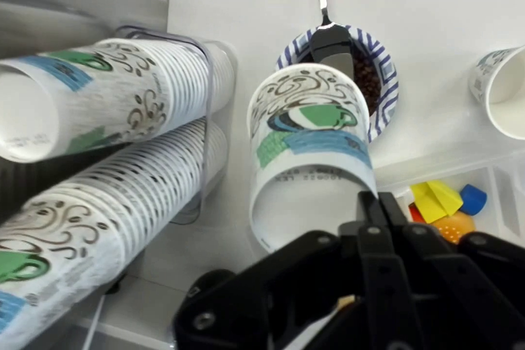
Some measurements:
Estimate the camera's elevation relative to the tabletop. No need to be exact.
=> 46 centimetres
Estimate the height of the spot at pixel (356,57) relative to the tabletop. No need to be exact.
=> 2 centimetres
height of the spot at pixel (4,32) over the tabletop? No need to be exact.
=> 20 centimetres
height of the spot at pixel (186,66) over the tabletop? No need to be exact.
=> 13 centimetres
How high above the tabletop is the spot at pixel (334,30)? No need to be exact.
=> 3 centimetres
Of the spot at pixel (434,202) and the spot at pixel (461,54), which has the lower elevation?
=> the spot at pixel (461,54)
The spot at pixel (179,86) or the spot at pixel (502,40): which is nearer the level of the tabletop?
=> the spot at pixel (502,40)
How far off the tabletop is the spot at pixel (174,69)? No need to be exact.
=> 15 centimetres
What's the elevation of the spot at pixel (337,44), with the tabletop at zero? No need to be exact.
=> 4 centimetres
